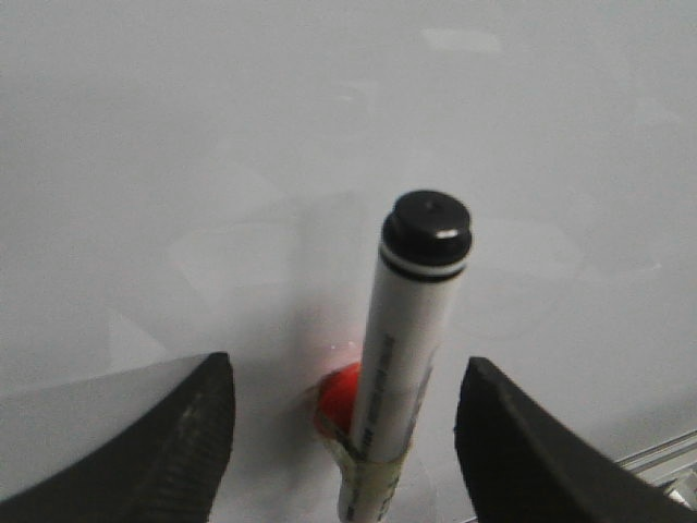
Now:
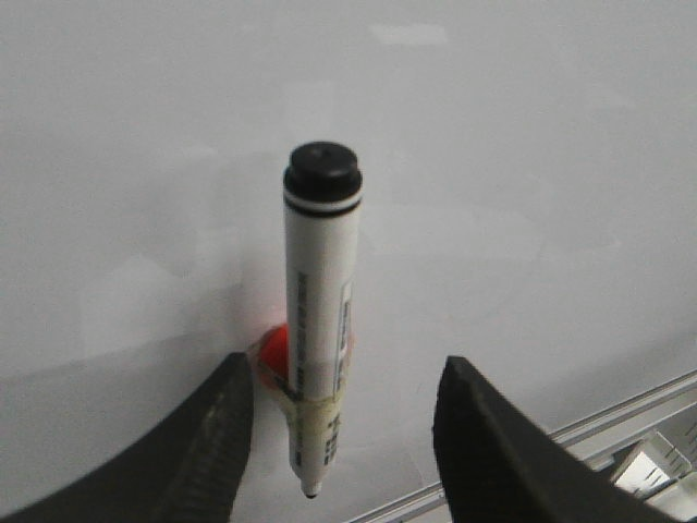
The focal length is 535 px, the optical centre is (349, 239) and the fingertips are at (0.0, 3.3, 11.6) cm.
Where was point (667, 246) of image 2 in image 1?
out of view
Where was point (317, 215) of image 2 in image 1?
[417, 278]
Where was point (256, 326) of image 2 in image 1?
[315, 369]
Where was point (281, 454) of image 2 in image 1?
[324, 494]
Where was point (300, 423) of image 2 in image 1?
[358, 481]
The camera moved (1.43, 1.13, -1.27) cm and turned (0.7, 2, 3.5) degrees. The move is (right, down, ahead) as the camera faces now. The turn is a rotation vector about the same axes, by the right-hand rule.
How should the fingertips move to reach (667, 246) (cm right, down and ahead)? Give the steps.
Match in image 1: out of view, so can't triangulate
Estimated depth ~ 26.3 cm
Right of the camera ~ 15.4 cm
Down from the camera ~ 0.3 cm
Offset = (right, down, depth) - fingertips = (15.4, 0.3, 26.3) - (0.0, 3.3, 11.6) = (15.4, -3.0, 14.7) cm
Would the fingertips close on that exact spot? no
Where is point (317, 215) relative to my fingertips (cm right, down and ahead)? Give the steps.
Match in image 1: (417, 278)
Lens distortion: small
With the camera's turn undone = (417, 278) rotated by (-0.7, -2, -3.5) degrees = (401, 281)
Shift in x = 401 - 317 = 84 px
Pixels from centre = 401 - 349 = 52 px
Depth = (focal length * move right - pixels from centre * move ahead) / shift = (535 * 1.43 - 52 * (-1.27)) / 84 = (765.05 - (-66.04)) / 84 = 831.09 / 84 = 9.9 cm
Right of the camera = (x - centre x) * depth / focal length = (317 - 349) * 9.9 / 535 = -0.6 cm
Down from the camera = (y - centre y) * depth / focal length = (215 - 239) * 9.9 / 535 = -0.4 cm
Offset = (right, down, depth) - fingertips = (-0.6, -0.4, 9.9) - (0.0, 3.3, 11.6) = (-0.6, -3.7, -1.7) cm
Would the fingertips close on that exact spot? no
